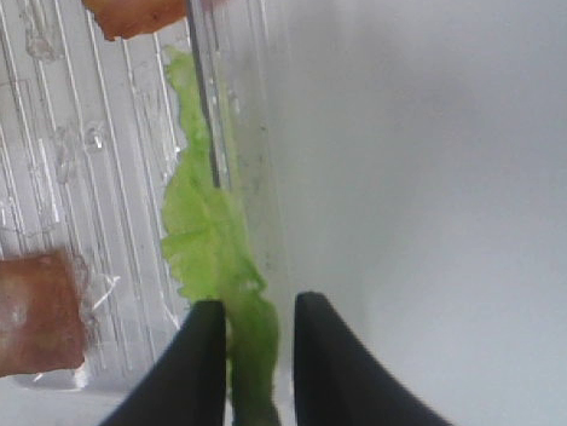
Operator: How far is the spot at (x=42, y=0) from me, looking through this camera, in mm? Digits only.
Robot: 181
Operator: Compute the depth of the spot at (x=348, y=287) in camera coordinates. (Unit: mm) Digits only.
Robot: 176
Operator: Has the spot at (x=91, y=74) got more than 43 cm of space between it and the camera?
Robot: No
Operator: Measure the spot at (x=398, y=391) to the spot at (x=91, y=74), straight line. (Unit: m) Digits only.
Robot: 0.141
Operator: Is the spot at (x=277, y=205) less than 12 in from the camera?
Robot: Yes
